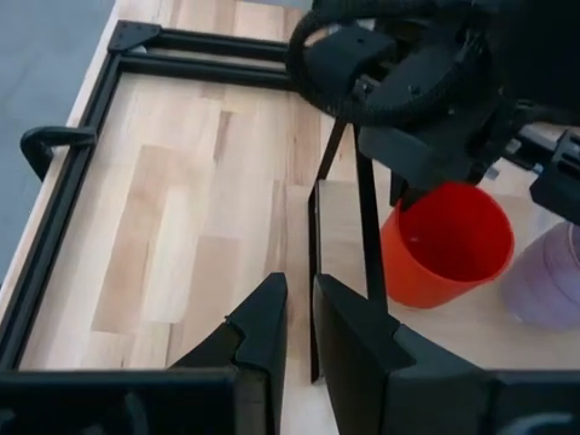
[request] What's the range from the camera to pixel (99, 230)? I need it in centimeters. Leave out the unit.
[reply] 40.8
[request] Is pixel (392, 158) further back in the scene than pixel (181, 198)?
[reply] no
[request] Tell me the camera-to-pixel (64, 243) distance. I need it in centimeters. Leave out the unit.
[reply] 39.6
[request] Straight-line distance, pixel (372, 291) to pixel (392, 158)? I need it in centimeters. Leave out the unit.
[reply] 7.7
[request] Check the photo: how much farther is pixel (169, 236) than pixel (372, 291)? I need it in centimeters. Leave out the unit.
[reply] 19.1
